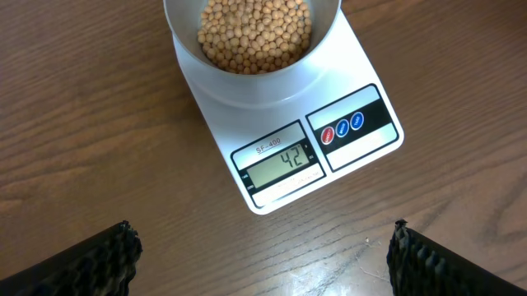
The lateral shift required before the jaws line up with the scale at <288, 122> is 2.0 centimetres right.
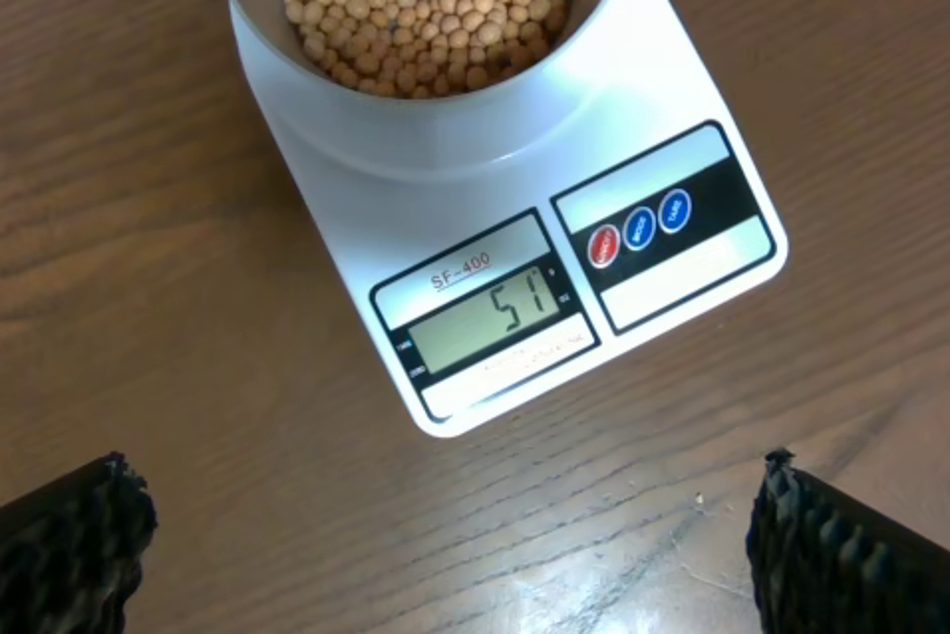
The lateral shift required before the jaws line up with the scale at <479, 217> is 0.9 centimetres right.
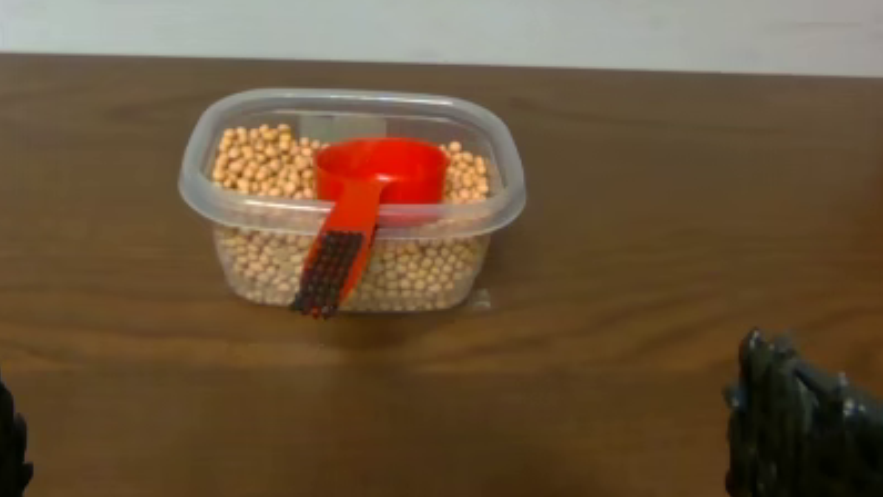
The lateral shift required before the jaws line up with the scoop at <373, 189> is 0.5 centimetres right.
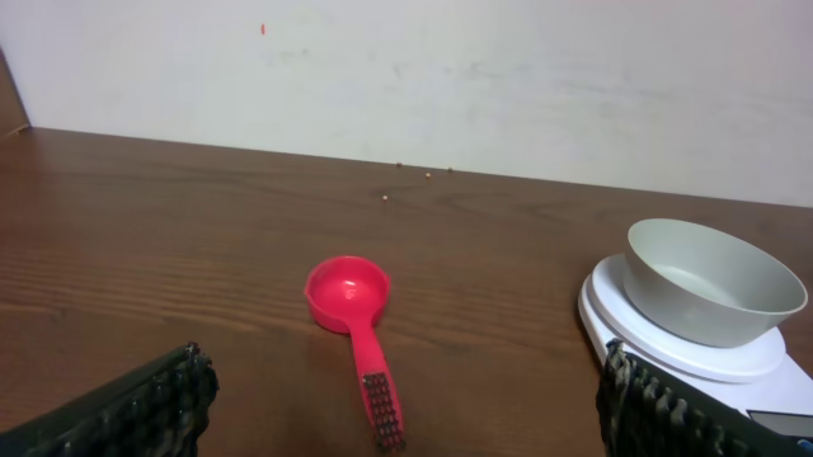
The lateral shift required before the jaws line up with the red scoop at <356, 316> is 3.9 centimetres left.
